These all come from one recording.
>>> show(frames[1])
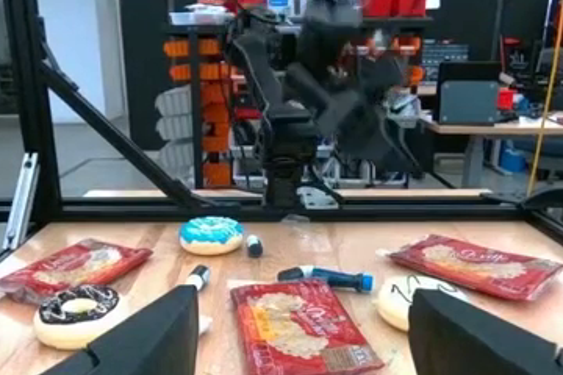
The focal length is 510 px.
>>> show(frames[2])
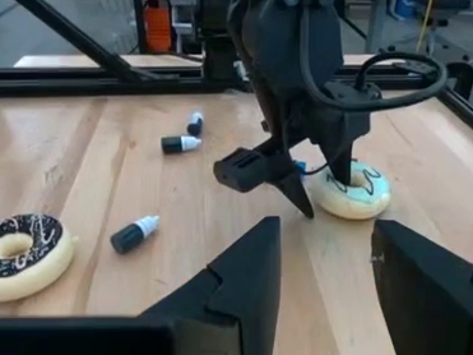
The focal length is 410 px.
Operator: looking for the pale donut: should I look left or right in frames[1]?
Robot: left
